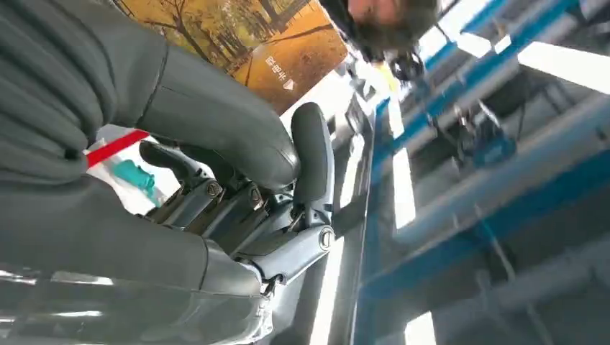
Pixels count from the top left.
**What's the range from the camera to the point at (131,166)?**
2.30 meters

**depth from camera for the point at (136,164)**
2.32 meters

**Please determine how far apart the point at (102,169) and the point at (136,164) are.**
0.22 meters

